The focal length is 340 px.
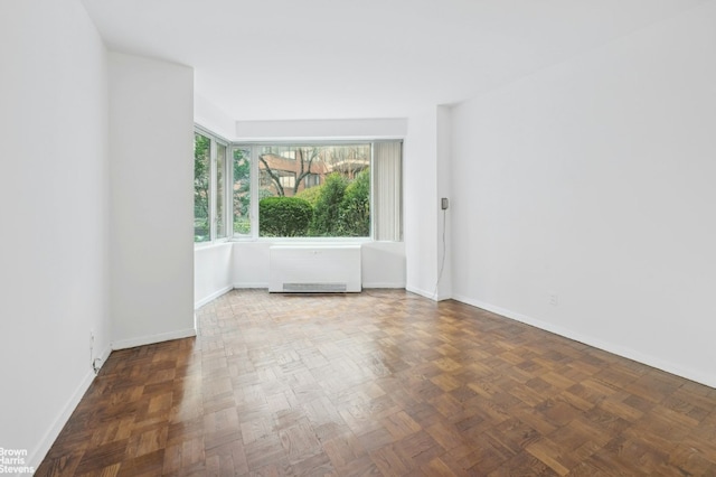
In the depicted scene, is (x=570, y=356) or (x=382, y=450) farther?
(x=570, y=356)

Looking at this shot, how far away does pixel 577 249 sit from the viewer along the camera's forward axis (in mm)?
3037

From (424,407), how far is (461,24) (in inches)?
104

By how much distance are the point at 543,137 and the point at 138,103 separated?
12.2 ft

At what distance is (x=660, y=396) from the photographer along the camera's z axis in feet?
6.91

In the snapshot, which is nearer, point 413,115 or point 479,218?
point 479,218

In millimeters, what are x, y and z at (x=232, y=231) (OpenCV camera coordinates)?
(-1974, -114, 5312)

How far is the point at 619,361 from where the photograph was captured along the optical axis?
8.61 ft

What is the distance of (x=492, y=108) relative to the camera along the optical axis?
3.88 meters

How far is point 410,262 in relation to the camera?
5094 millimetres

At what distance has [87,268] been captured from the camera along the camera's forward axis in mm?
2293

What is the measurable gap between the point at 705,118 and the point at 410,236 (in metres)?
3.30

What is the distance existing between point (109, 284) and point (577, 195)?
13.4ft

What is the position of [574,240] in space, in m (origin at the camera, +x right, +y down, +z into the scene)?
(1.96, 0.02, 3.06)

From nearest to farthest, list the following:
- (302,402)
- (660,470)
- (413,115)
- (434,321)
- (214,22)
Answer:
1. (660,470)
2. (302,402)
3. (214,22)
4. (434,321)
5. (413,115)

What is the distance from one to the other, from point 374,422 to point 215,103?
13.4 feet

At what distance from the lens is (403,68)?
10.7 ft

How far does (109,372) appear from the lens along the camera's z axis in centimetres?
244

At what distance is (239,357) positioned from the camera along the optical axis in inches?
106

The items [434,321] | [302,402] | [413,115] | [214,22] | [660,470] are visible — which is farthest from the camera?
[413,115]

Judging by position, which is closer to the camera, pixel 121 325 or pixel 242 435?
pixel 242 435

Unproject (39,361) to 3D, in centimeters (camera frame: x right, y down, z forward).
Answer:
(-152, 58, 161)

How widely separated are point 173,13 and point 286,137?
2.75 metres
